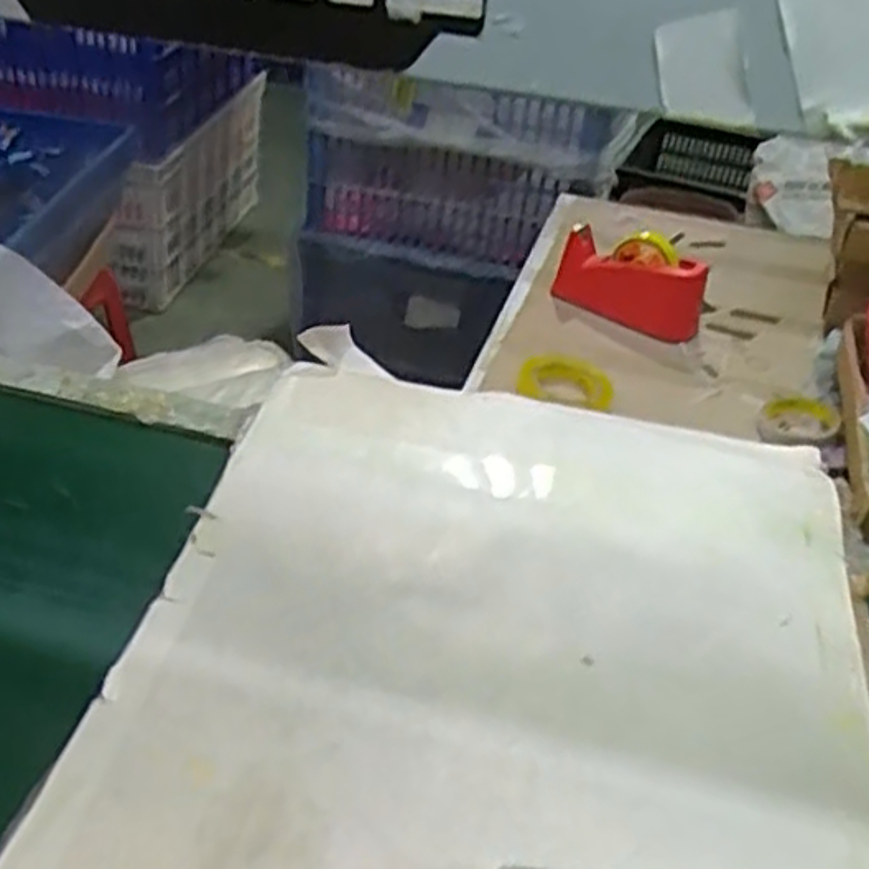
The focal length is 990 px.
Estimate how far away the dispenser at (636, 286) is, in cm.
131.3
